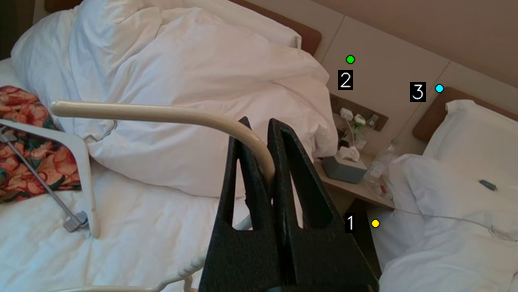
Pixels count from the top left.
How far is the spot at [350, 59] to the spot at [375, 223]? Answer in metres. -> 0.79 m
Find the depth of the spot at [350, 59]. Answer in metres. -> 1.61 m
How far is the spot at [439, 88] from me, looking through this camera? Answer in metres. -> 1.63 m
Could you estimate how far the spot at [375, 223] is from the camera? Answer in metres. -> 1.54 m
